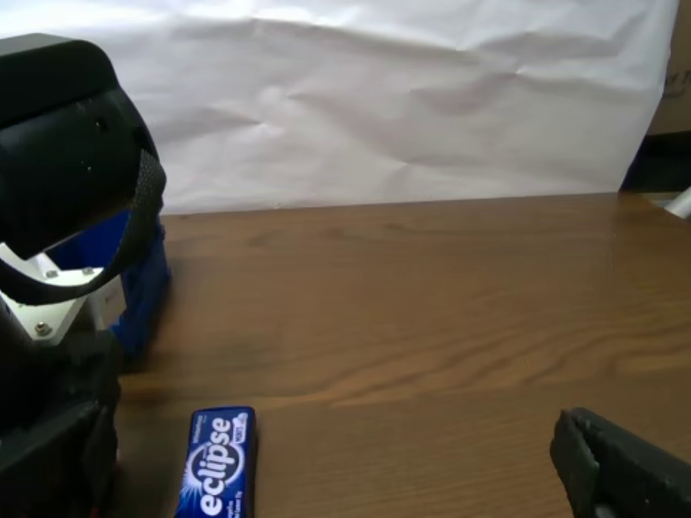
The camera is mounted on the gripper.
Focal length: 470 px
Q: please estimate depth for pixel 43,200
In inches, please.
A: 5.3 inches
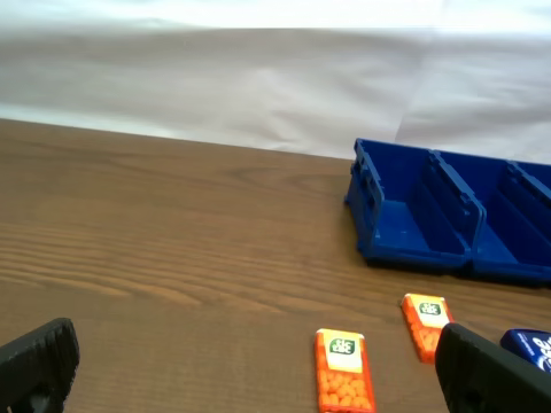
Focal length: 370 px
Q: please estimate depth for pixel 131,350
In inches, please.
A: 10.7 inches
